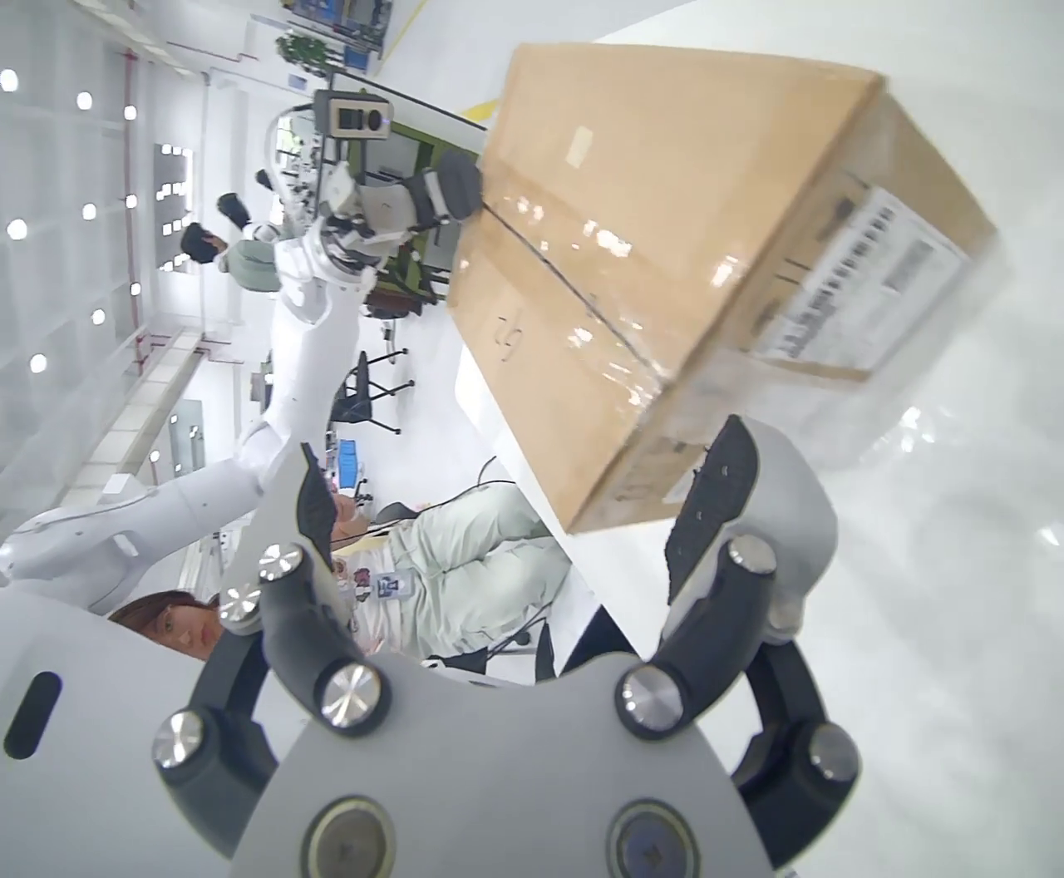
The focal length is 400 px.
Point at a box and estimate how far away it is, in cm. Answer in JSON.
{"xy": [692, 239], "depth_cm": 16.6}
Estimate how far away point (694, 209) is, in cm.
16.5
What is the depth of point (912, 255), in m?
0.17
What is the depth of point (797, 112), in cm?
12.6
